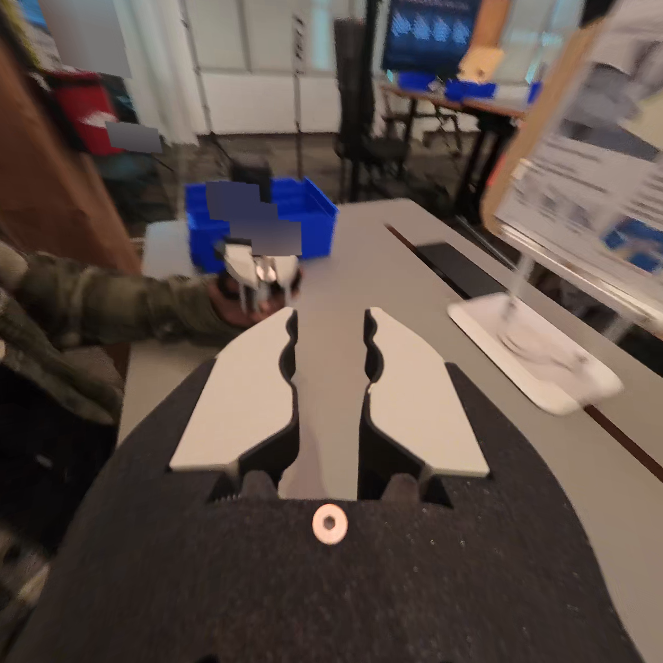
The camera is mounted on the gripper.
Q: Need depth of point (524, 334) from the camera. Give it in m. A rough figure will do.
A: 0.5
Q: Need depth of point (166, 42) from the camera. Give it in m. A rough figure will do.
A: 3.3
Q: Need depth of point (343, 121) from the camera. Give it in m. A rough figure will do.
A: 2.1
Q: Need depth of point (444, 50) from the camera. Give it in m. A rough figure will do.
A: 3.5
